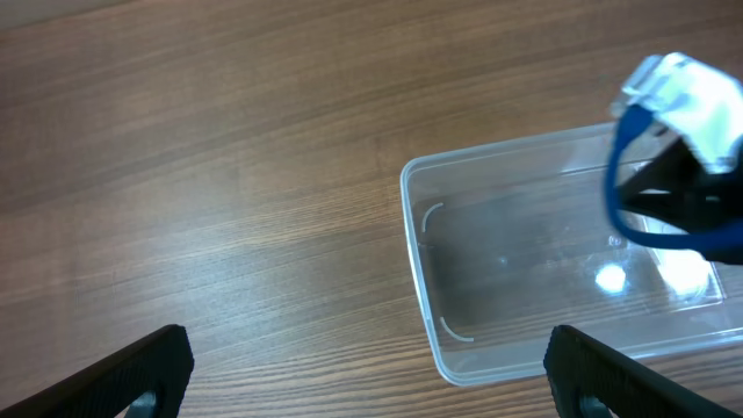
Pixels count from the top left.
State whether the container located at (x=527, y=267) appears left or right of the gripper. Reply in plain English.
The container is positioned to the gripper's right.
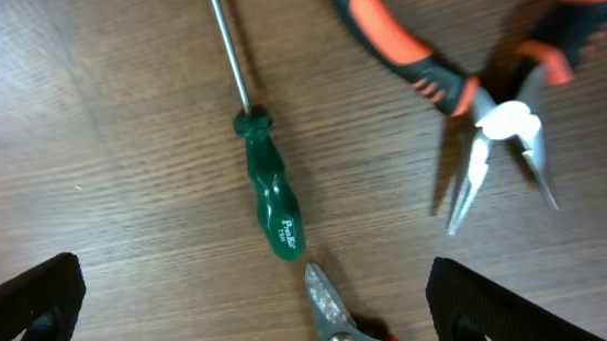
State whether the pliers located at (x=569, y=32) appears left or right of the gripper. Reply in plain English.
The pliers located at (x=569, y=32) are positioned to the gripper's right.
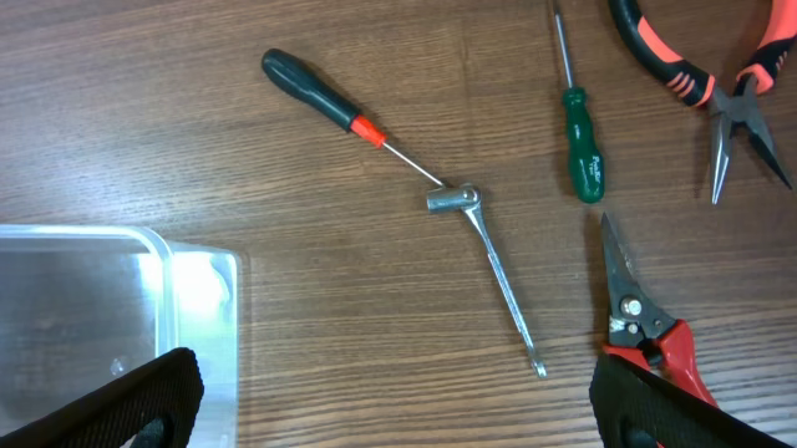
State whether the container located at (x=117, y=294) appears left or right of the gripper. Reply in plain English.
The container is positioned to the gripper's left.
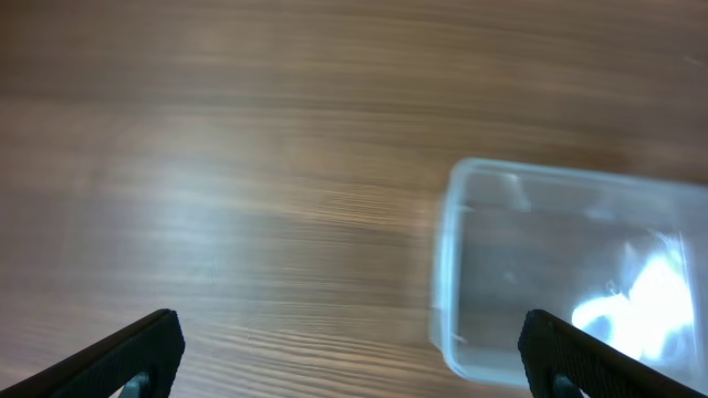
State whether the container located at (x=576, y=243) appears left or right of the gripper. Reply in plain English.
The container is positioned to the gripper's right.
